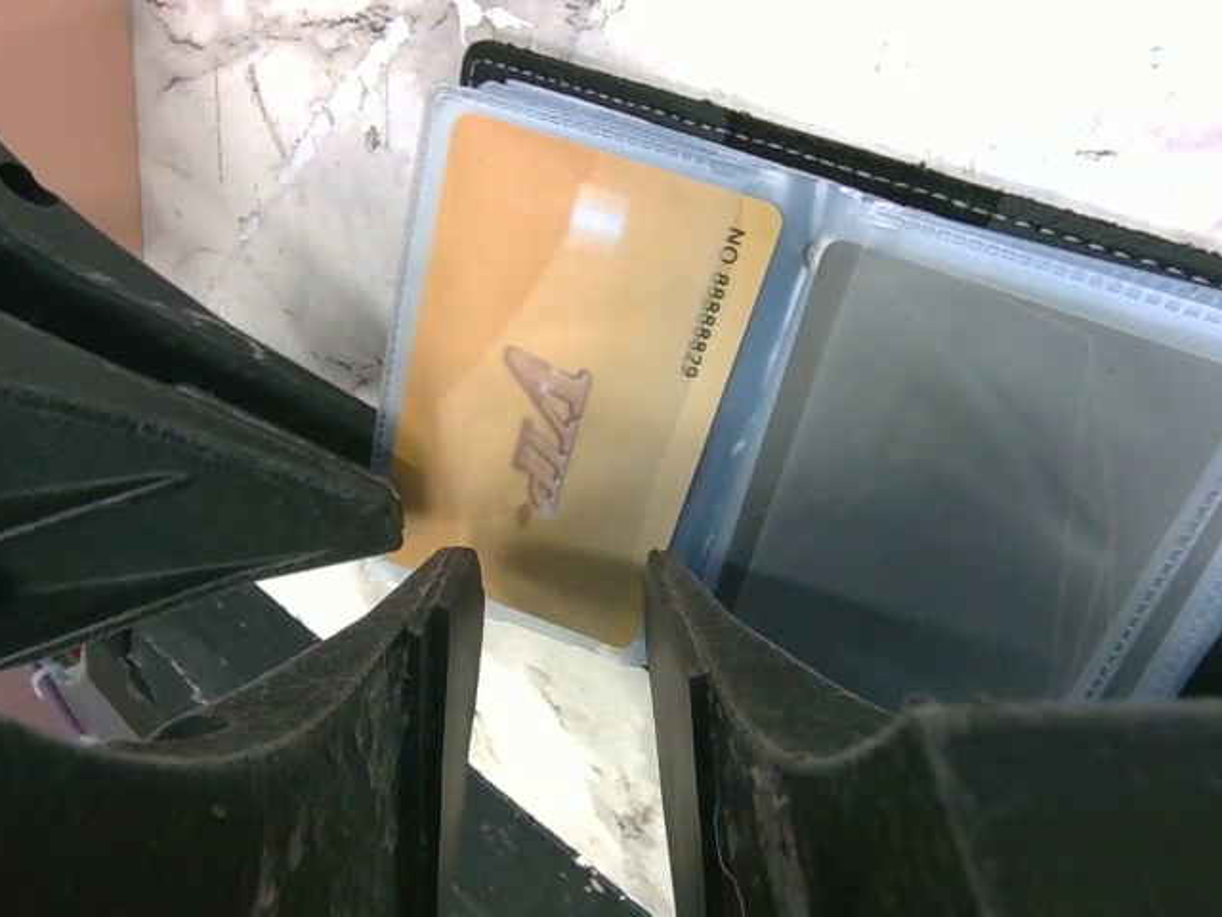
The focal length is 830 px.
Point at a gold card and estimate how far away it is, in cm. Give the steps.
Location: (598, 256)
Edge pixels: (414, 332), (707, 429)
Size in the image = √((707 - 414)² + (429 - 332)²) = 309 px
Physical size ≈ 5.3 cm
Distance = focal length × physical size / size in the image = 830 × 5.3 / 309 = 14.2 cm
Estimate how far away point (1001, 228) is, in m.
0.112
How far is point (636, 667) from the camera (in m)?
0.174
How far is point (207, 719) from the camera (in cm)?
7.6
